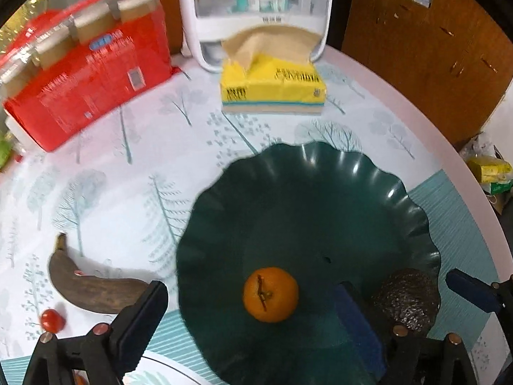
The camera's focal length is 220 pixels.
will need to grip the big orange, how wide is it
37 millimetres

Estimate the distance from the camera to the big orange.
136 millimetres

